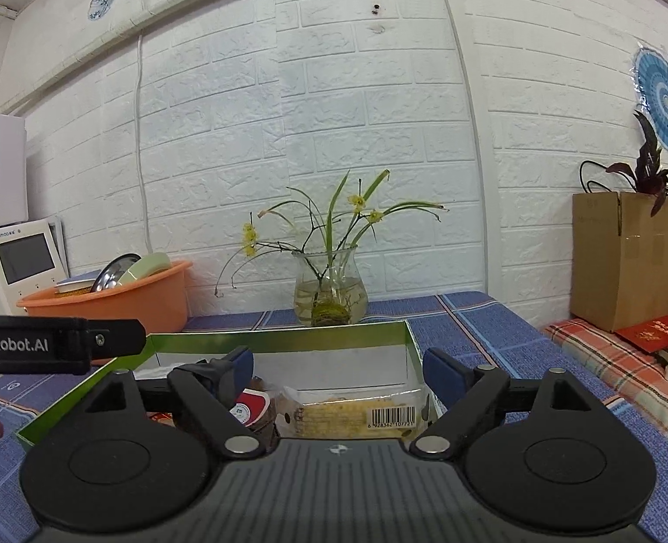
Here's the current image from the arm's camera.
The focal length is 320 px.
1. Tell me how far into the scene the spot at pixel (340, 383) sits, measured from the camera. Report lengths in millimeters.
About 302 millimeters.
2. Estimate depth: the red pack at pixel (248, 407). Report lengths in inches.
The red pack at pixel (248, 407) sits about 7.9 inches away.
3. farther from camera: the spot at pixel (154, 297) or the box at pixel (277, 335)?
The spot at pixel (154, 297) sits farther back.
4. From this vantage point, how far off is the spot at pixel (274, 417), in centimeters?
It's 19.6 centimeters away.
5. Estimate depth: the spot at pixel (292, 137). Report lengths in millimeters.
Depth: 541 millimeters.
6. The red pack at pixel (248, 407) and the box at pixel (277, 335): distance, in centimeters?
Best guess: 10.2 centimeters.
